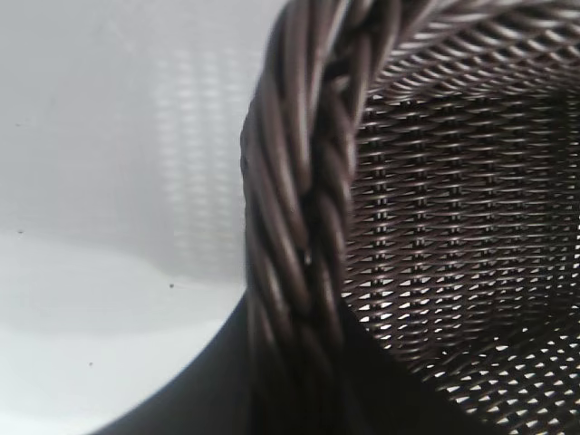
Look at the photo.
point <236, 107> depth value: 24 cm.
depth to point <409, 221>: 24 cm.
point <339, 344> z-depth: 9 cm.
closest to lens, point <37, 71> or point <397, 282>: Point <37, 71>.
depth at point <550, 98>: 24 cm.
